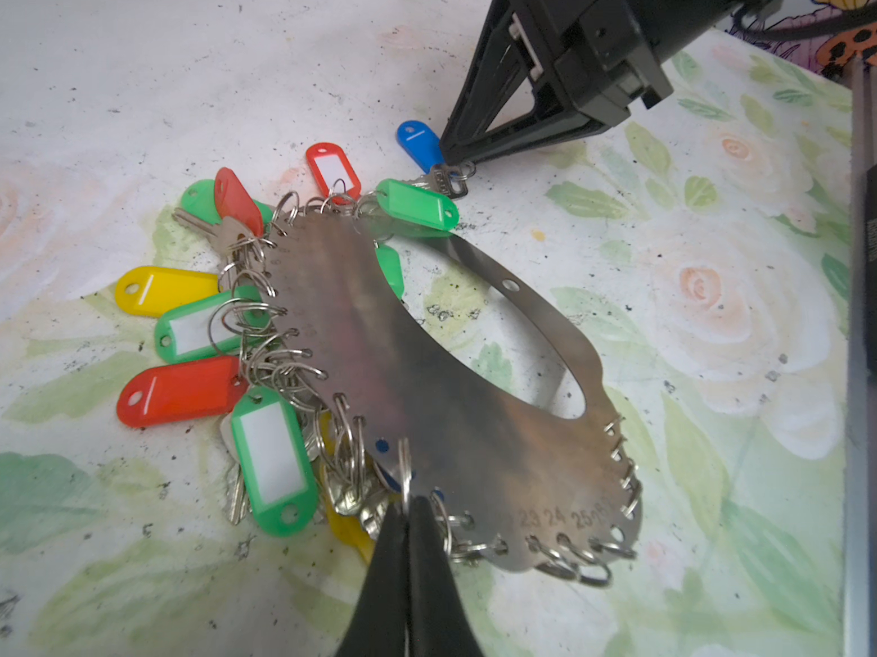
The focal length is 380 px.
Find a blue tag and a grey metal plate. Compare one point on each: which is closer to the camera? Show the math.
Blue tag: at (417, 138), depth ≈ 23.3 cm
Grey metal plate: at (522, 466), depth ≈ 12.2 cm
Comparison: 12.2 < 23.3
Closer to the camera: grey metal plate
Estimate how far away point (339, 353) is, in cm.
13.3
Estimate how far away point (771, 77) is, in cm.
35.5
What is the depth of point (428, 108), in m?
0.259
